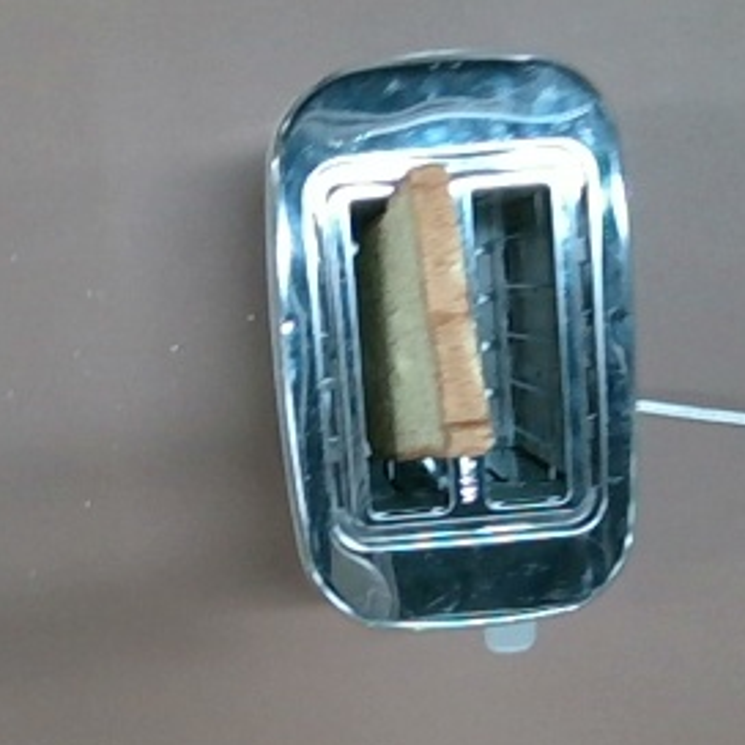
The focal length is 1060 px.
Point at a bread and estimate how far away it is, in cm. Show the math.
Position in the image: (417, 310)
Edge pixels: (395, 189), (433, 455)
Span in the image = √((433 − 395)² + (455 − 189)²) = 269 px
Physical span ≈ 10.9 cm
Distance from the camera = focal length × physical span / span in the image = 1060 × 10.9 / 269 = 43.0 cm
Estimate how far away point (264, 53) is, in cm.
60.7
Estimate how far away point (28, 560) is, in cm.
65.0
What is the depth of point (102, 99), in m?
0.611
